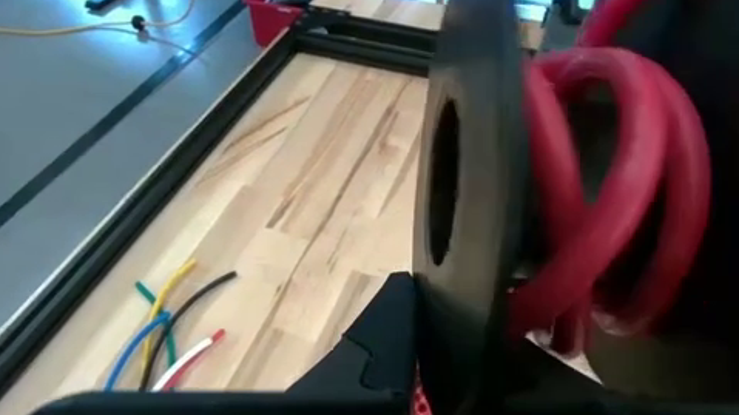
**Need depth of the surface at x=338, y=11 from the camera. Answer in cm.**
64.1

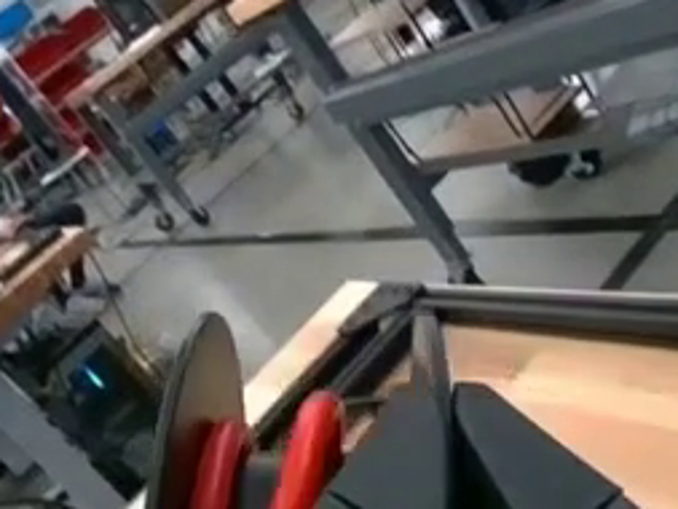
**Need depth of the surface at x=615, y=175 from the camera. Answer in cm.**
249.3

